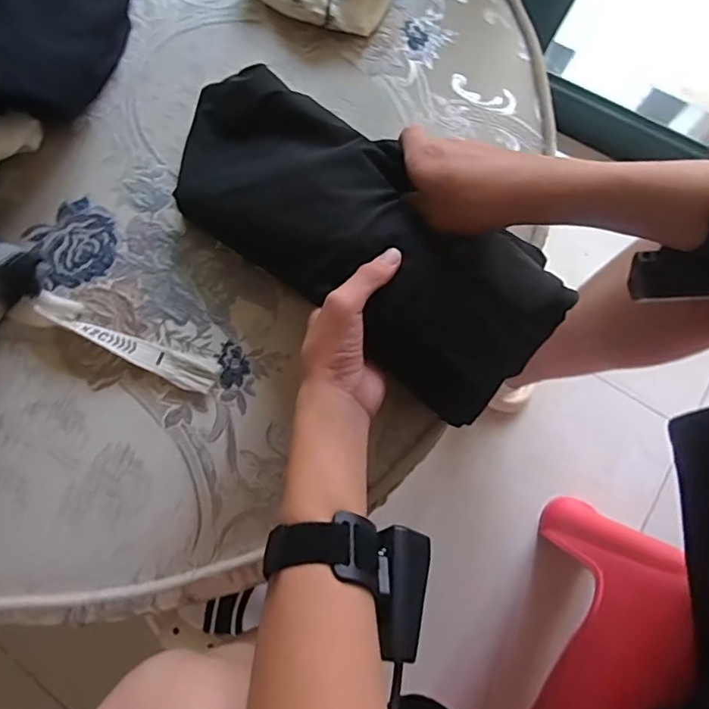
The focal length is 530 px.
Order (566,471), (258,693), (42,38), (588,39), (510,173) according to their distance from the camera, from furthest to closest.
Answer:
(588,39) → (566,471) → (42,38) → (510,173) → (258,693)

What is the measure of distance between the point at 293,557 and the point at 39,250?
0.319 m

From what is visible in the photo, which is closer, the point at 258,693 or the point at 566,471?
the point at 258,693

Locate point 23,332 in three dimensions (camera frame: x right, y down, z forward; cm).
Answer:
(-26.0, -1.7, 38.8)

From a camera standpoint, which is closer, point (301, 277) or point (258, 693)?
point (258, 693)

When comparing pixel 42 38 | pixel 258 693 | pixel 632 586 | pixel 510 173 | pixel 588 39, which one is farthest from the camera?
pixel 588 39

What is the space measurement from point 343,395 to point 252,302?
122mm

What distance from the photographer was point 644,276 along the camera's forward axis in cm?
37.5

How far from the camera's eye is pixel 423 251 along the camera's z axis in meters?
0.378

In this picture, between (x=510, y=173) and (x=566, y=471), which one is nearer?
(x=510, y=173)

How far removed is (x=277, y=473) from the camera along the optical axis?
15.82 inches

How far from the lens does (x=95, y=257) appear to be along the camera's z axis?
1.338 feet

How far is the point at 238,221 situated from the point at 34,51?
221 mm

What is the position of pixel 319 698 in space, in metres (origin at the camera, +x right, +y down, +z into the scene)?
(-0.019, 0.157, 0.263)

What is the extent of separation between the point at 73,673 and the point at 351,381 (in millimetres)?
651

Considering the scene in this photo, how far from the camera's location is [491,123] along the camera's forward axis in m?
0.480

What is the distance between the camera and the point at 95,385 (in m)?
0.390

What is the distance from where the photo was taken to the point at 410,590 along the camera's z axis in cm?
32.8

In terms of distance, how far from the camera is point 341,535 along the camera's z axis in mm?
295

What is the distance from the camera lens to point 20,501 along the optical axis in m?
0.374

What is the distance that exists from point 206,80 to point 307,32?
4.06 inches

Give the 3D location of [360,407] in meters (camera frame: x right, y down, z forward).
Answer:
(0.002, 0.032, 0.347)

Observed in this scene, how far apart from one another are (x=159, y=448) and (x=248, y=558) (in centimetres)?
10.4
